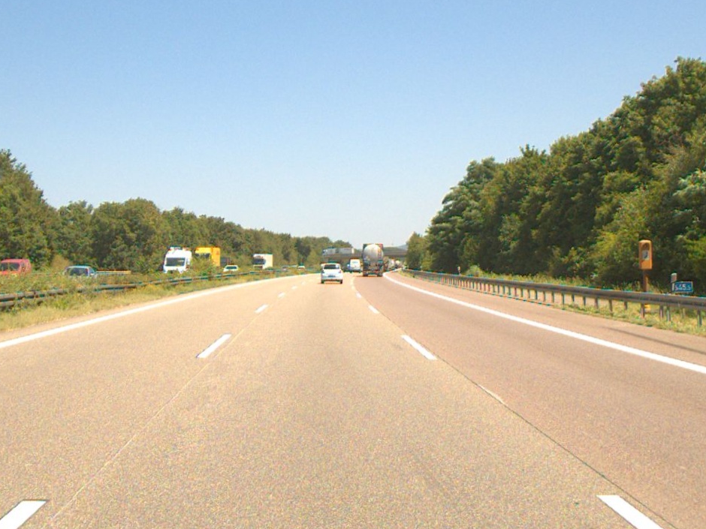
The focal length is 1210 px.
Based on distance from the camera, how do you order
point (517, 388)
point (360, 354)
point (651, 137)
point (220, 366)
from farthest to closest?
1. point (651, 137)
2. point (360, 354)
3. point (220, 366)
4. point (517, 388)

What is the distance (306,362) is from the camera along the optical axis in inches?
734

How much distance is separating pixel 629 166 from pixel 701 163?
811 inches

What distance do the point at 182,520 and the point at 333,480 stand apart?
1.65 meters

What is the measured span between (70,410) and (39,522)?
18.3ft

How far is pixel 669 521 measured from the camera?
7.33 metres

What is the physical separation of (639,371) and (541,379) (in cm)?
202

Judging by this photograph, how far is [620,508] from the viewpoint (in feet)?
25.3

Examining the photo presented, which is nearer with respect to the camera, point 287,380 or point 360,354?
point 287,380

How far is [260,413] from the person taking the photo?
12.3 m

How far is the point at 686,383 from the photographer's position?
1593 cm

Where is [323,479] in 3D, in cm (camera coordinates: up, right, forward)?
(-146, -21, 864)

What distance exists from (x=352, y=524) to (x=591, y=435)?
4452mm

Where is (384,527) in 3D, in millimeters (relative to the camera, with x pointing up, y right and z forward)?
(-1462, 184, 7082)

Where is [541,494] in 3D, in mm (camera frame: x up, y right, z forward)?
(-1465, 1262, 8121)

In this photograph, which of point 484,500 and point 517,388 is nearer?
point 484,500

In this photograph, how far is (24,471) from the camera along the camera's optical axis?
29.0 feet

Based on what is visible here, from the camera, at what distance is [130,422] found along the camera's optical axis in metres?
11.6

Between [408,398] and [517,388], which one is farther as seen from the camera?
[517,388]

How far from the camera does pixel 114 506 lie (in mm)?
7673

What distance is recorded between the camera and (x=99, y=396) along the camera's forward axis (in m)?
13.7

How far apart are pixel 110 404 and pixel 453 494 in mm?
5886

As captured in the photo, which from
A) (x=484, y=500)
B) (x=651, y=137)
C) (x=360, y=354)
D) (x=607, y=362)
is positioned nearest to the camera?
(x=484, y=500)
